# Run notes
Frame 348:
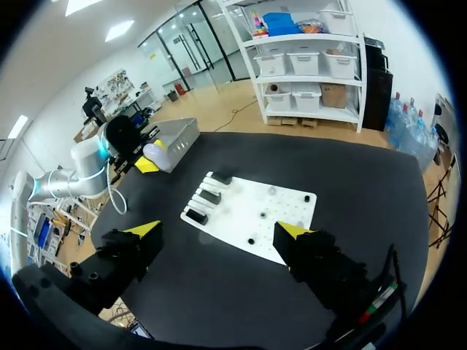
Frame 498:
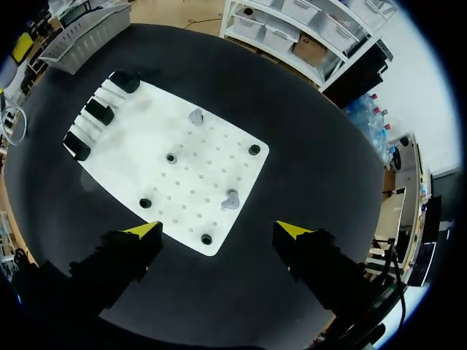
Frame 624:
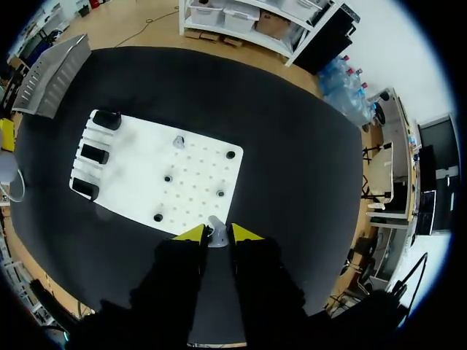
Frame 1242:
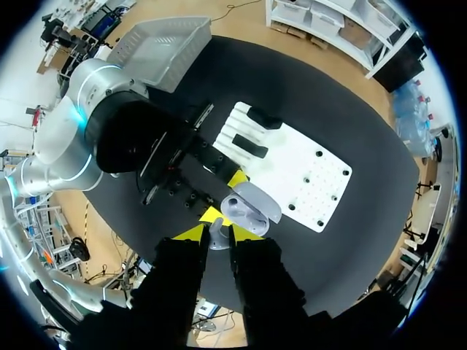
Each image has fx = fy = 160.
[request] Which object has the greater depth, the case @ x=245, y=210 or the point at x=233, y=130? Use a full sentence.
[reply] Between the point at x=233, y=130 and the case @ x=245, y=210, the one that lies farther from the camera is the point at x=233, y=130.
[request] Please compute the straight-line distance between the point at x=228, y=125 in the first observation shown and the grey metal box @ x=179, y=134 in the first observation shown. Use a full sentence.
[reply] Between the point at x=228, y=125 in the first observation shown and the grey metal box @ x=179, y=134 in the first observation shown, the distance is 163.3 centimetres.
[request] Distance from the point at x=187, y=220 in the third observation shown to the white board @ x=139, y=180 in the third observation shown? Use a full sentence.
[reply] Taking depth into account, the white board @ x=139, y=180 in the third observation shown and the point at x=187, y=220 in the third observation shown are 9.6 centimetres apart.
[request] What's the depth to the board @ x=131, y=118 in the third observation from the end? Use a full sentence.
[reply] The camera sees the board @ x=131, y=118 in the third observation from the end at a depth of 17.5 centimetres.
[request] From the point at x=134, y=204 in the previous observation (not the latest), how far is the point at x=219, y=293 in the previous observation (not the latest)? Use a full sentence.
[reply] The point at x=134, y=204 in the previous observation (not the latest) and the point at x=219, y=293 in the previous observation (not the latest) sit about 22.0 centimetres from each other.
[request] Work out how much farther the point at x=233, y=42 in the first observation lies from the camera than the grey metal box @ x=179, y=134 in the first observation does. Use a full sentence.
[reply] The point at x=233, y=42 in the first observation is more remote from the camera than the grey metal box @ x=179, y=134 in the first observation by 199.8 centimetres.
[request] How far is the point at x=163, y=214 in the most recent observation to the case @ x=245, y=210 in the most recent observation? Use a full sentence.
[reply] As the crow flies, the point at x=163, y=214 in the most recent observation to the case @ x=245, y=210 in the most recent observation is 26.9 centimetres.
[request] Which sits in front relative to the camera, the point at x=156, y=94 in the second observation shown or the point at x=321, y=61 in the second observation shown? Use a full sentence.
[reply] Comparing how far the point at x=156, y=94 in the second observation shown and the point at x=321, y=61 in the second observation shown are from the camera, the nearer is the point at x=156, y=94 in the second observation shown.
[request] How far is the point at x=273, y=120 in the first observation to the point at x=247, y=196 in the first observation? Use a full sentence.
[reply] The distance separating the point at x=273, y=120 in the first observation and the point at x=247, y=196 in the first observation is roughly 159.5 centimetres.
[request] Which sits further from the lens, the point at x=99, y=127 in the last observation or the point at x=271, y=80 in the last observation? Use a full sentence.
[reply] Measured from the camera, the farther of the point at x=271, y=80 in the last observation and the point at x=99, y=127 in the last observation is the point at x=271, y=80 in the last observation.
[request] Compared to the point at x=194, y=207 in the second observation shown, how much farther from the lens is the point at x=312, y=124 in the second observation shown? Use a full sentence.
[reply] The point at x=312, y=124 in the second observation shown is farther from the camera than the point at x=194, y=207 in the second observation shown by 5.8 centimetres.
